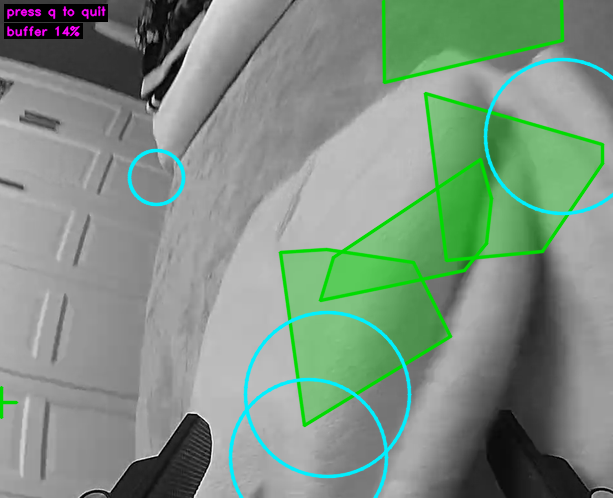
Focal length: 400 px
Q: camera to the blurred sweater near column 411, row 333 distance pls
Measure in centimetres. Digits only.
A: 11
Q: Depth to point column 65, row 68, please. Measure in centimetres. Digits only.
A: 183
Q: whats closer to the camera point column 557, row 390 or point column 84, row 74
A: point column 557, row 390
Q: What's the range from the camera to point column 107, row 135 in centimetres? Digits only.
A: 187
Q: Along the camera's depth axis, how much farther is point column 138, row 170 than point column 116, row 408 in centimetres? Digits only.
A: 67
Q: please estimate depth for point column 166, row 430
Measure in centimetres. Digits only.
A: 52
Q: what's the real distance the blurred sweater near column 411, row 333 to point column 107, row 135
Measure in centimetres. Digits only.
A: 216
